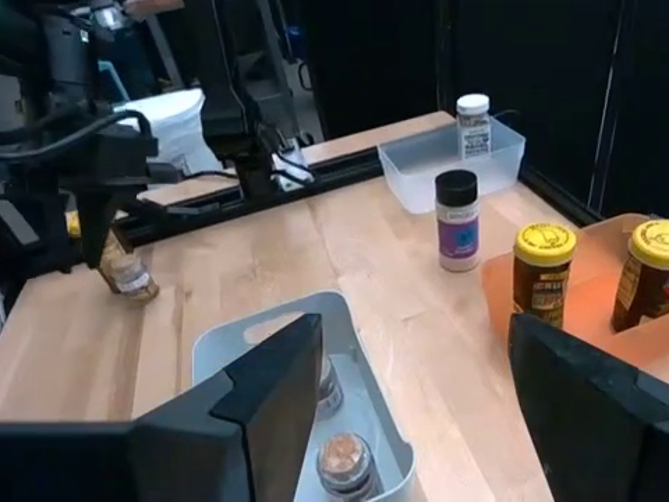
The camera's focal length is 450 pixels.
The depth of the small jar located at 666,241 is 35.1 cm.
To center on the small jar located at 666,241, the arm must translate right.
